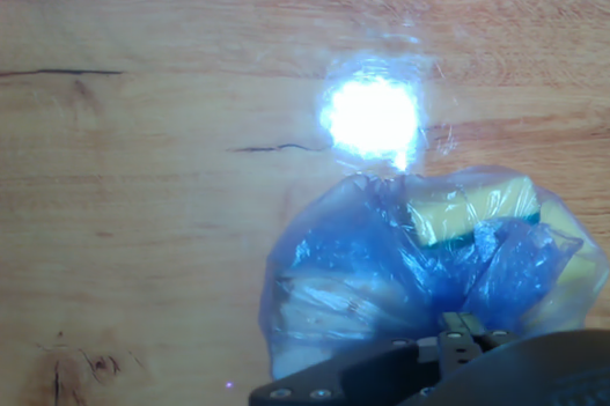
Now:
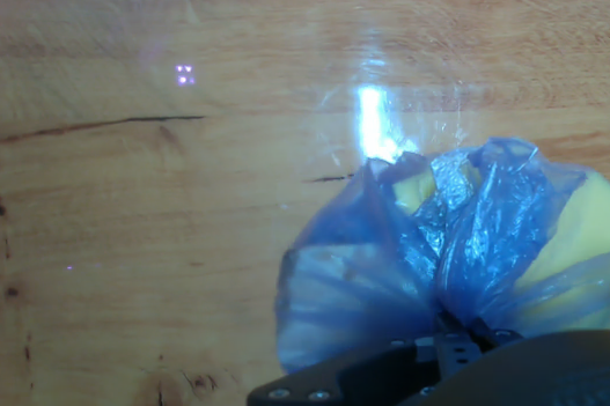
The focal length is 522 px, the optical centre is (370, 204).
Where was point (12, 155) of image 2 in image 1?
out of view
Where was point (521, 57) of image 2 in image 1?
[475, 27]
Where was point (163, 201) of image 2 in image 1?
[73, 163]
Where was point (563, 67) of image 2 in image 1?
[520, 42]
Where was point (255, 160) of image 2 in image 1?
[176, 123]
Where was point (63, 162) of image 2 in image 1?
out of view
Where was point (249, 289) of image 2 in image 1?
[161, 265]
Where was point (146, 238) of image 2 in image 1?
[51, 202]
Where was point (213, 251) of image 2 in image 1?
[124, 221]
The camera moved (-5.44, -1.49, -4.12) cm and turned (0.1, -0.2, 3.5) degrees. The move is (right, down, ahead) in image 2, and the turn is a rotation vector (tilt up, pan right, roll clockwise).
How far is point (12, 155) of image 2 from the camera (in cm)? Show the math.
Match in image 1: out of view, so can't triangulate
Depth ≈ 45.6 cm
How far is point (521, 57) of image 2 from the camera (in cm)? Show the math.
Match in image 1: (475, 27)
Lens distortion: small
Without the rotation = (475, 27) rotated by (-0.1, 0.2, -3.5) degrees = (466, 22)
Parallax in x = 466 − 521 = -55 px
Pixels from centre = 466 − 370 = 96 px
Depth = (focal length × move right − pixels from centre × move ahead) / parallax = (522 × (-5.44) − 96 × (-4.12)) / (-55) = (-2839.68 − (-395.52)) / (-55) = -2444.16 / (-55) = 44.4 cm
